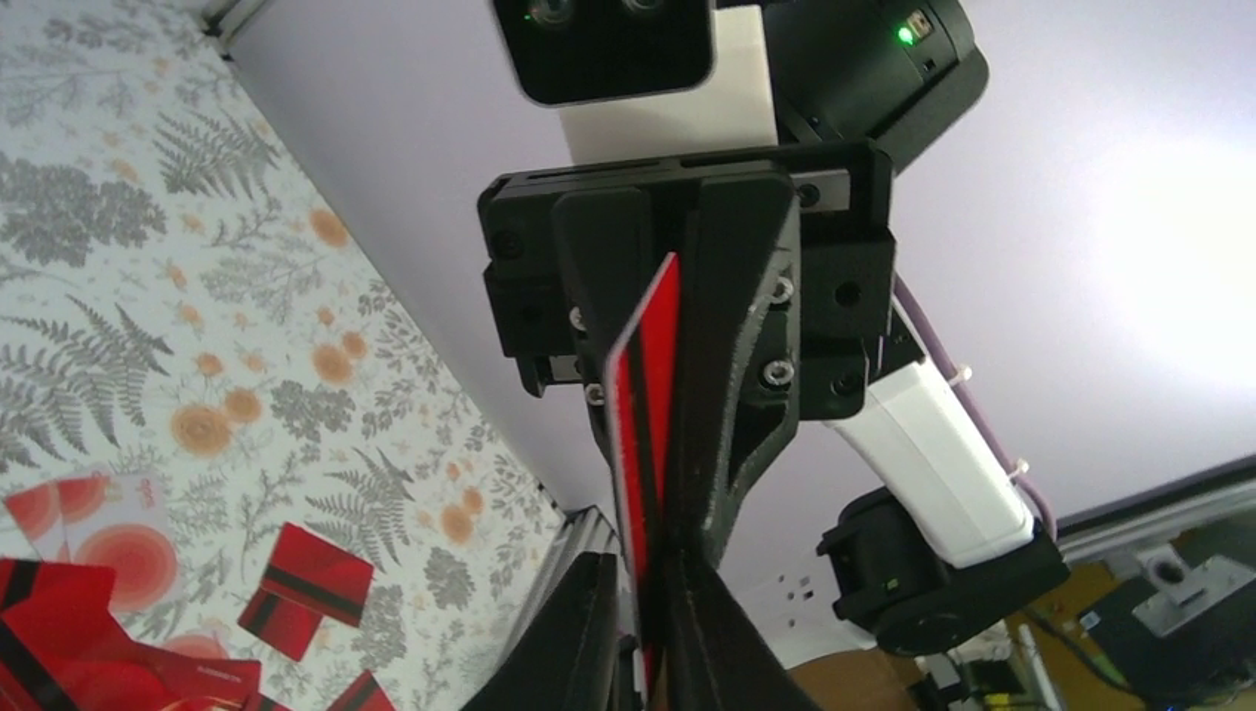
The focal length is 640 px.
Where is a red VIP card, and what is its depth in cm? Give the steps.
Pixel: (316, 576)
Opposite edges: (272, 554), (367, 593)
Apparent size = sqrt((367 - 272)**2 + (593 - 554)**2) = 103 px
Actual size ~ 8.0 cm
Distance from the camera = focal length * actual size / apparent size = 640 * 8.0 / 103 = 49.7 cm
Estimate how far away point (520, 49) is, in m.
0.127
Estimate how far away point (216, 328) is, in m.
0.512
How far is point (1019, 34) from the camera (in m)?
0.583
